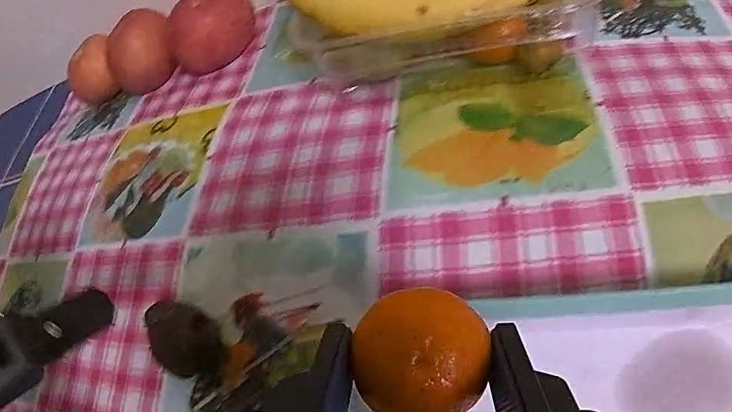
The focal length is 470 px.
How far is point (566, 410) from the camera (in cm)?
8.3
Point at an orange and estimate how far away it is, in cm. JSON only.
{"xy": [422, 357], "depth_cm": 10.3}
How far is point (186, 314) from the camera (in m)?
0.204
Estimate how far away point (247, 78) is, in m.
0.339
